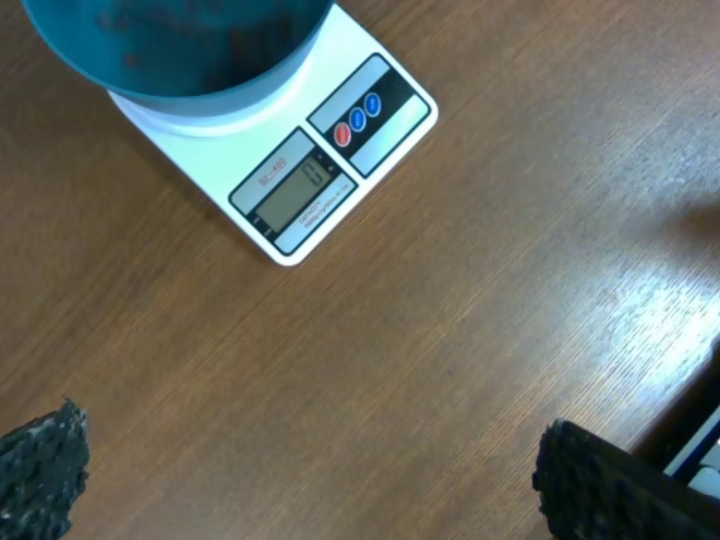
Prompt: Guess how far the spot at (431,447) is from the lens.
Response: 0.326 metres

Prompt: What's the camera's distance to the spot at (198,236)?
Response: 0.324 metres

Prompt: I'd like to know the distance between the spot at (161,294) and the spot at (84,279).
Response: 0.053 metres

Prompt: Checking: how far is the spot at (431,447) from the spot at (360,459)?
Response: 0.047 metres

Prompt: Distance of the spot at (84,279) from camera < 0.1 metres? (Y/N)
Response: N

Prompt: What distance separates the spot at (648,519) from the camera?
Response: 0.072 metres

